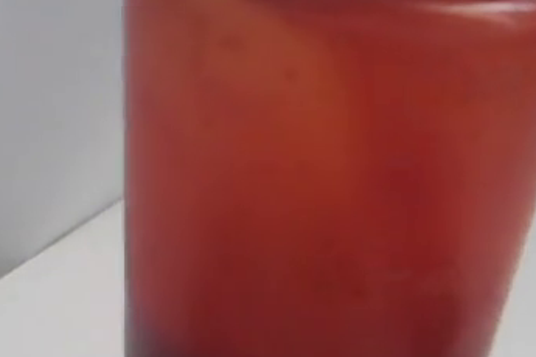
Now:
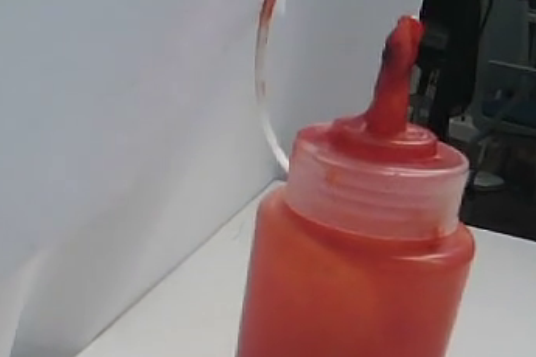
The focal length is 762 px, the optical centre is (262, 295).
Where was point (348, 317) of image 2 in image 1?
[294, 161]
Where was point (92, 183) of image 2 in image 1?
[10, 16]
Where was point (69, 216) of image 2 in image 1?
out of view
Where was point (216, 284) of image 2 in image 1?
hidden
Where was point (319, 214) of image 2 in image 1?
out of view
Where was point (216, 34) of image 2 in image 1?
out of view
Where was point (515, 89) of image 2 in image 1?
out of view
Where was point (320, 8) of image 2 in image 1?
out of view
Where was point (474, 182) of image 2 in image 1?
out of view
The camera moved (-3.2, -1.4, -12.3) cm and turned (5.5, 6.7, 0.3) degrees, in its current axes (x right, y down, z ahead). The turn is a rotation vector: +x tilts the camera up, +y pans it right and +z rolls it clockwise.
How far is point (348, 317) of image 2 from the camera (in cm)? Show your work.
Match in image 1: (294, 161)
Lens distortion: small
Without the rotation = (294, 161) rotated by (-5.5, -6.7, -0.3) degrees = (204, 235)
Parallax in x = 204 − 348 = -144 px
Pixels from centre = 204 − 262 = -58 px
Depth = (focal length × move right − pixels from centre × move ahead) ÷ parallax = (762 × (-3.2) − (-58) × (-12.3)) ÷ (-144) = (-2438.4 − 713.4) ÷ (-144) = -3151.8 ÷ (-144) = 21.9 cm
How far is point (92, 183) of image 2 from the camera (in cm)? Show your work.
Match in image 1: (10, 16)
Lens distortion: small
Without the rotation = (10, 16) rotated by (-5.5, -6.7, -0.3) degrees = (-85, 87)
Parallax in x = -85 − 92 = -177 px
Pixels from centre = -85 − 262 = -347 px
Depth = (focal length × move right − pixels from centre × move ahead) ÷ parallax = (762 × (-3.2) − (-347) × (-12.3)) ÷ (-177) = (-2438.4 − 4268.1) ÷ (-177) = -6706.5 ÷ (-177) = 37.9 cm
